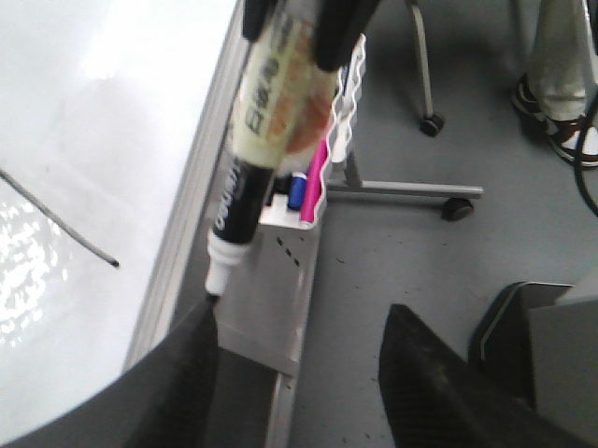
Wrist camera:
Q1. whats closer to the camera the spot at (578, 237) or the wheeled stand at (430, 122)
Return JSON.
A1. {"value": "spot at (578, 237)"}

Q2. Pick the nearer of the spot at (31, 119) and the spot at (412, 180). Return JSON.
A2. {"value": "spot at (31, 119)"}

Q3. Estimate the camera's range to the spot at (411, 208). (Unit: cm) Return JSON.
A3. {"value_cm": 114.3}

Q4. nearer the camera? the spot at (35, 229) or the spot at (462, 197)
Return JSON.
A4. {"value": "spot at (35, 229)"}

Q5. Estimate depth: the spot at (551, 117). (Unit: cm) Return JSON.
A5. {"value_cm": 111.3}

